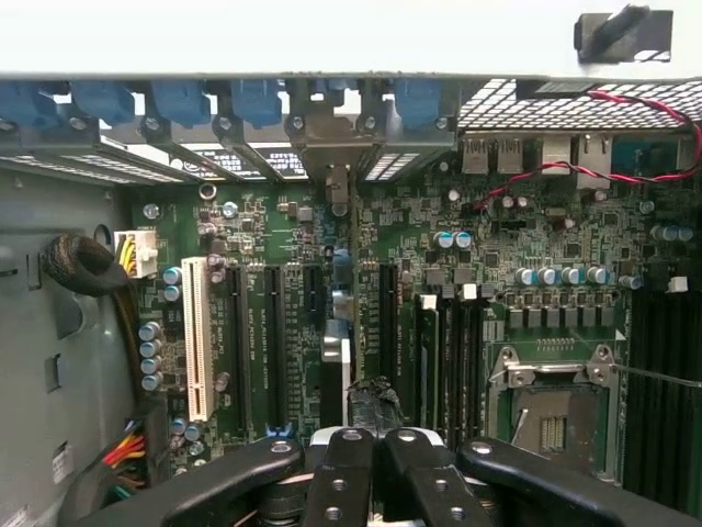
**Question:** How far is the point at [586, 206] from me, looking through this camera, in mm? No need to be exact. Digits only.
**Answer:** 237

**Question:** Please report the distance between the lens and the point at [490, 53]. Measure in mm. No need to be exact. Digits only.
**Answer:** 82

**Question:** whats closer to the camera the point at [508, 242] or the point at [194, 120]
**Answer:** point at [194, 120]

